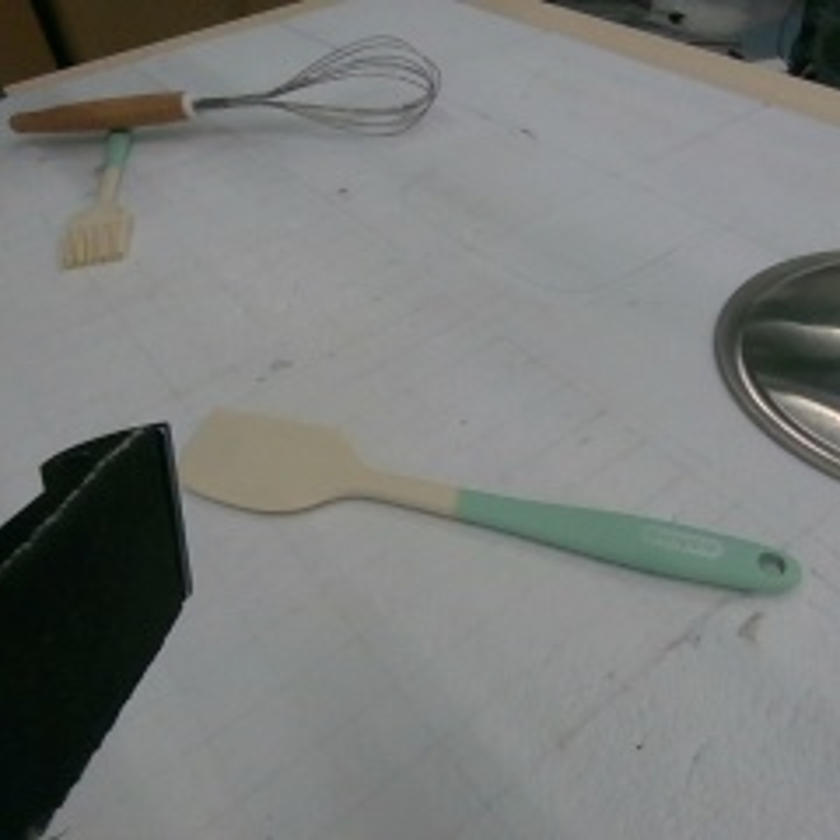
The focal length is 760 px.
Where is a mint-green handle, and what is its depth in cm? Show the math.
Location: (656, 547)
Edges: (456, 507), (799, 576)
Apparent span = √((799 − 456)² + (576 − 507)²) = 350 px
Physical span ≈ 10.4 cm
Distance = focal length × physical span ÷ apparent span = 760 × 10.4 ÷ 350 = 22.6 cm
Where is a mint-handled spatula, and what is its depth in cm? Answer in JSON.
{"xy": [267, 463], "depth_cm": 27.1}
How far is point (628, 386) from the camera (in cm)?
28.7
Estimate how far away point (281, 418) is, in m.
0.289
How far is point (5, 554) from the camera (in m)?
0.060
